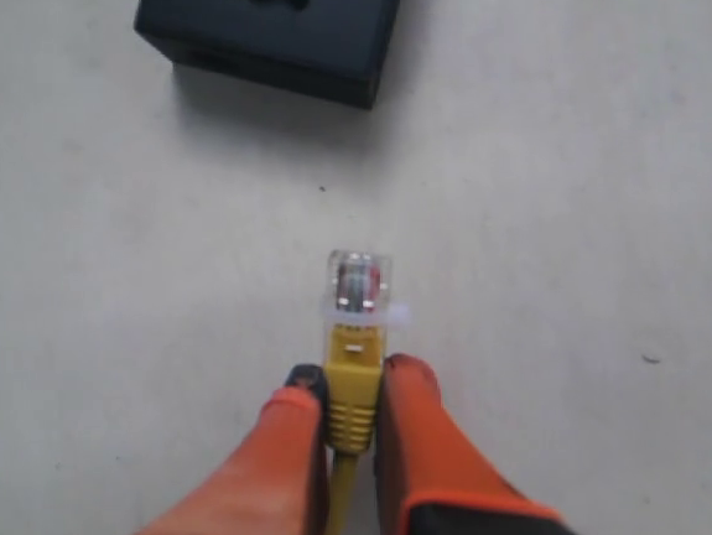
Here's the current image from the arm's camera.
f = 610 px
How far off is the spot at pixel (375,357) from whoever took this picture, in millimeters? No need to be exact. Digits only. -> 113
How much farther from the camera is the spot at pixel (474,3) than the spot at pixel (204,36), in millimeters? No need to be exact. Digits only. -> 22
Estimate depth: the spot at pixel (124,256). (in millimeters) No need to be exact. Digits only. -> 156
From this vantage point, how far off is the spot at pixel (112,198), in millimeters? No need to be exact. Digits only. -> 156
